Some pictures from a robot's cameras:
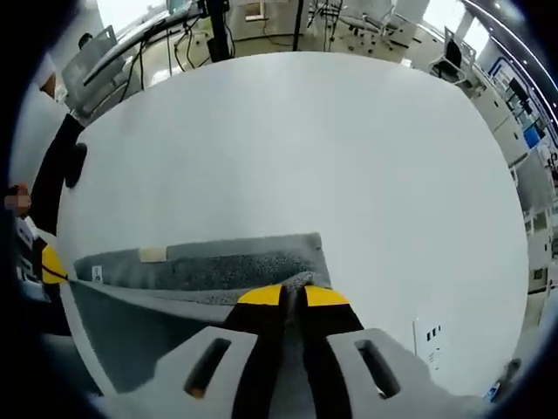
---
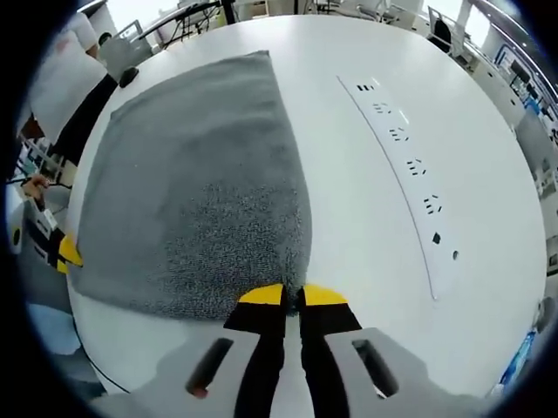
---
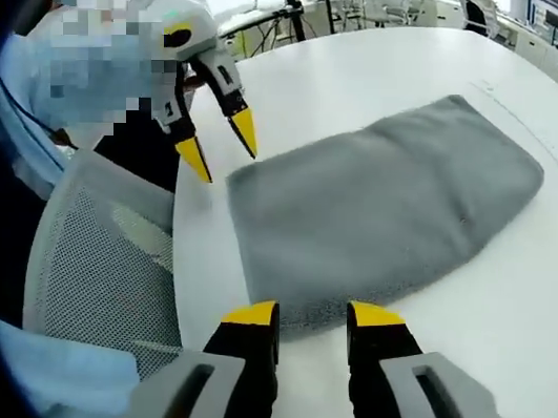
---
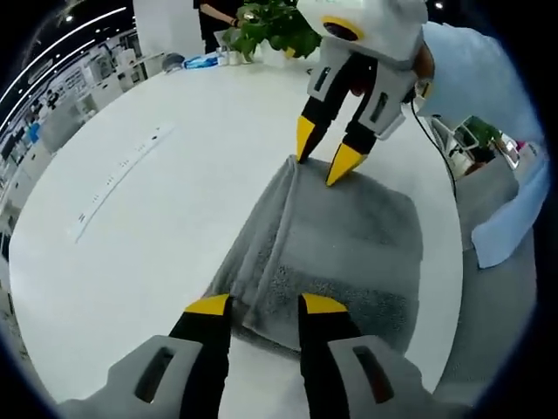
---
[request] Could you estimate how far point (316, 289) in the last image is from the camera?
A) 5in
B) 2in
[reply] A
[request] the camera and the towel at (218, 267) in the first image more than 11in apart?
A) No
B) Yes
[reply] A
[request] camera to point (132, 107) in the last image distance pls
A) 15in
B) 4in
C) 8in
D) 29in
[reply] A
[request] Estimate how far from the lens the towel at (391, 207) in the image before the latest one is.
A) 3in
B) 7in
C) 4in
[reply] B
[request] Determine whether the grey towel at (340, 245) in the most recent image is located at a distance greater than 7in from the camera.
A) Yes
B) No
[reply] B
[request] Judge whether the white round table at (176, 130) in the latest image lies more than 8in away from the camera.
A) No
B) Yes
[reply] B
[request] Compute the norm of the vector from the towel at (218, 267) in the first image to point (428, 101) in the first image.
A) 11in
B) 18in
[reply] B
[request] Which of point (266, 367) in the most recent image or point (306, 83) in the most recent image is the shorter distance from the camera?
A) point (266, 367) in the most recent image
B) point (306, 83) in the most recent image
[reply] A
